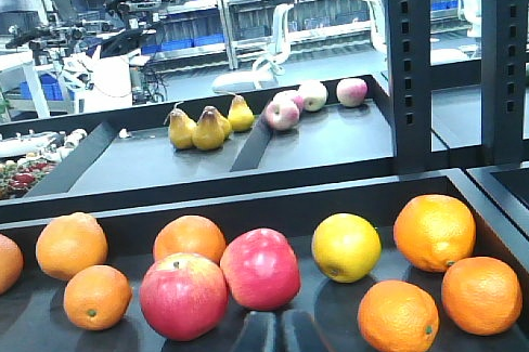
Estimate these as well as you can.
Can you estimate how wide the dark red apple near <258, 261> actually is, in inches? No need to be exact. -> about 3 inches
